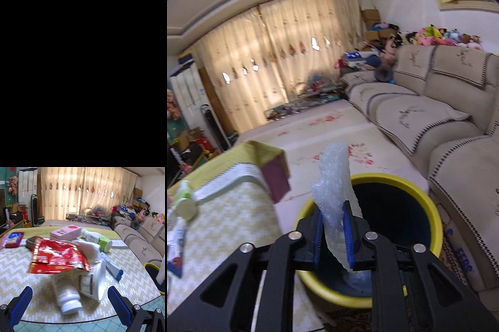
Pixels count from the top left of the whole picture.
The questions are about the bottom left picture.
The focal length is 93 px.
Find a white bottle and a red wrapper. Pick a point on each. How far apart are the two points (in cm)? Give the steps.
White bottle: pixel (66, 292), depth ≈ 16.7 cm
Red wrapper: pixel (57, 257), depth ≈ 16.4 cm
Difference across the image ≈ 6.7 cm
Depth difference = 16.7 - 16.4 = 0.3 cm
Straight-line distance = √(difference across the image² + depth difference²) = √(6.7² + 0.3²) = 6.7 cm
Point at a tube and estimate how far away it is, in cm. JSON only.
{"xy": [114, 270], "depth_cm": 25.3}
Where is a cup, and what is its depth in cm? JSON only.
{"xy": [97, 282], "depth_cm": 15.4}
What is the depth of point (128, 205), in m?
1.954
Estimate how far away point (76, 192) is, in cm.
215.8
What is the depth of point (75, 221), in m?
2.361
